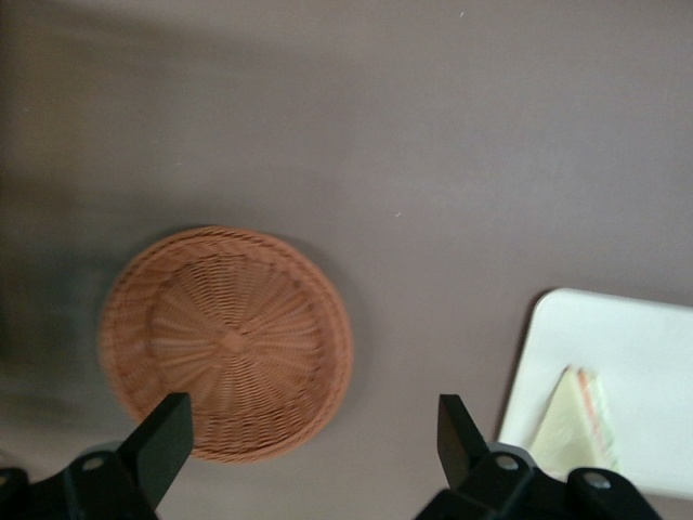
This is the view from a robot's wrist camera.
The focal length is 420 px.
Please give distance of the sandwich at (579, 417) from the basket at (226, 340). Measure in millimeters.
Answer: 484 millimeters
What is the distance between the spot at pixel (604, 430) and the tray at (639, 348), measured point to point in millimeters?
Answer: 125 millimeters
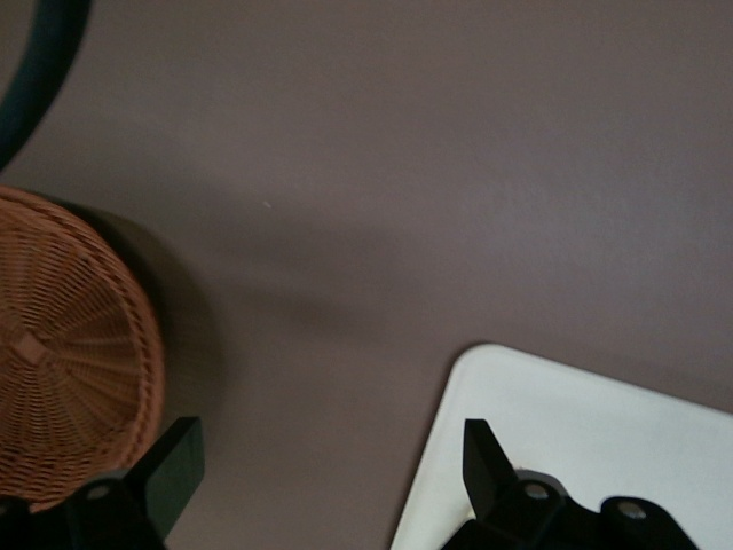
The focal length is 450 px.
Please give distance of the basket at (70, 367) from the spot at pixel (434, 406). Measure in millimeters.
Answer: 335 millimeters
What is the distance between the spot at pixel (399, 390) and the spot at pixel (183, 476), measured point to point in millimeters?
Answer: 279 millimeters
